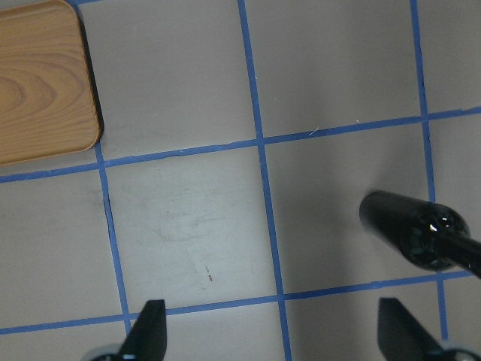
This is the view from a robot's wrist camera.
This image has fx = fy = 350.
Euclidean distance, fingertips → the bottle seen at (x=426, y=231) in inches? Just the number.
10.1
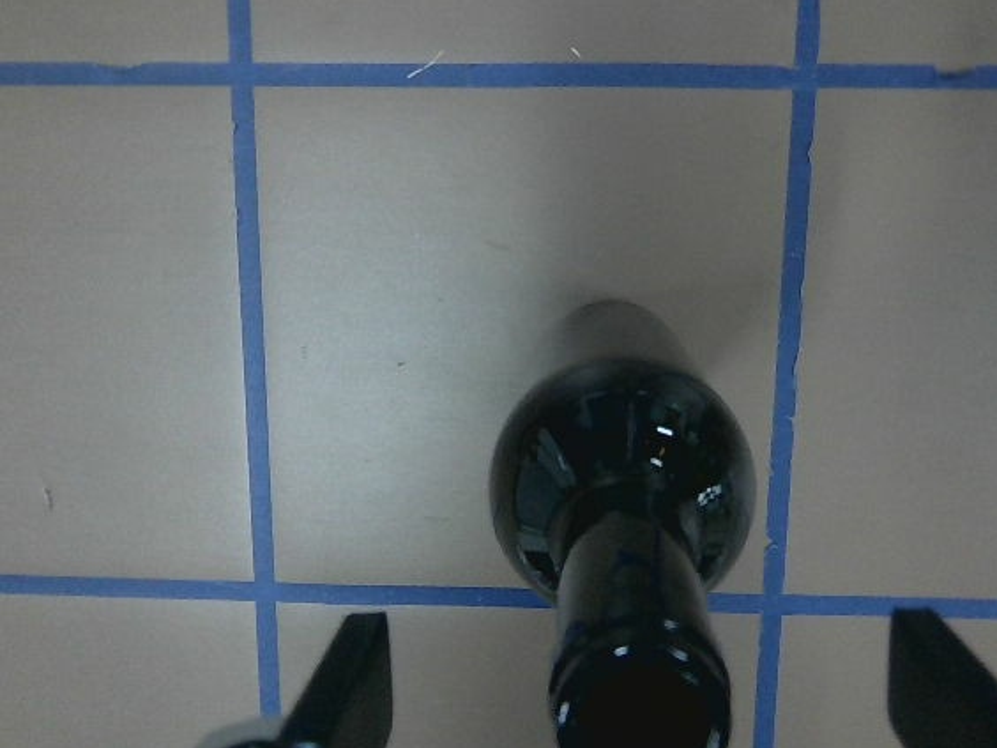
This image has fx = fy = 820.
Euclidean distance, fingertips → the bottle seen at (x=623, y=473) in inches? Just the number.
1.7
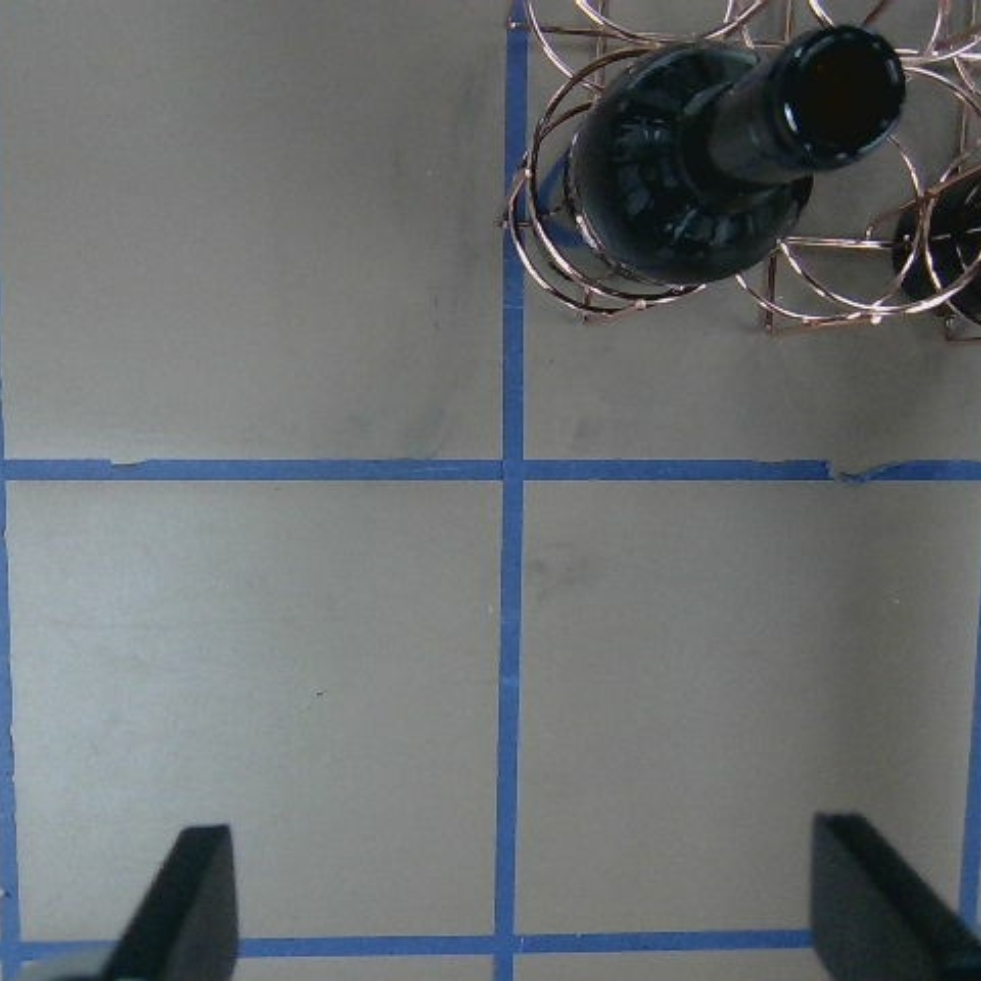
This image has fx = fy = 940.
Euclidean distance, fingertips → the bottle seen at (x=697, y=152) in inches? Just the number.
6.9
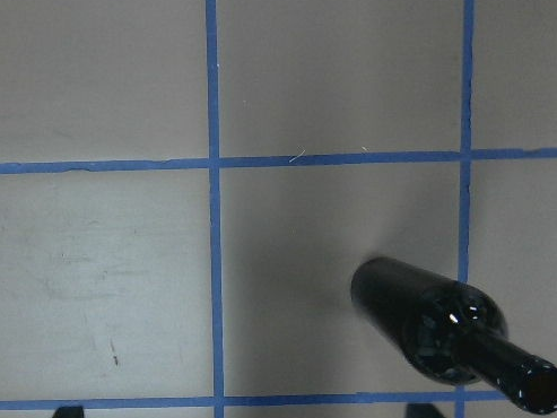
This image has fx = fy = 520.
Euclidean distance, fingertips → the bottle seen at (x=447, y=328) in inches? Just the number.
9.3
